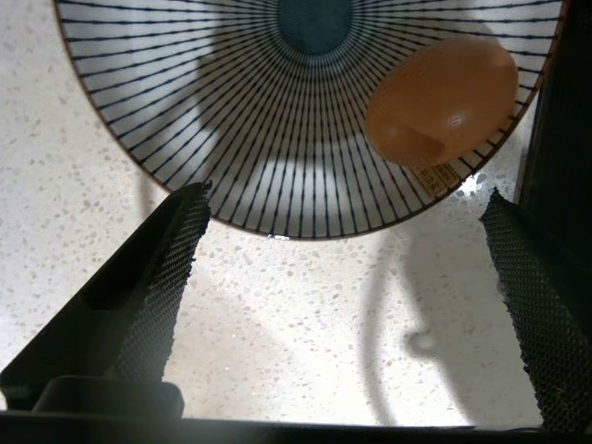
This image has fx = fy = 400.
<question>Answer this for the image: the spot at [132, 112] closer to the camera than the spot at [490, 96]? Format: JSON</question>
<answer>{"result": false}</answer>
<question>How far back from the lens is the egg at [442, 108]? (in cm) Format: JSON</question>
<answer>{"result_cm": 13.9}</answer>
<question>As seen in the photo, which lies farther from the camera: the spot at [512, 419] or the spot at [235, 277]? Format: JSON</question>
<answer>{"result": "spot at [512, 419]"}</answer>
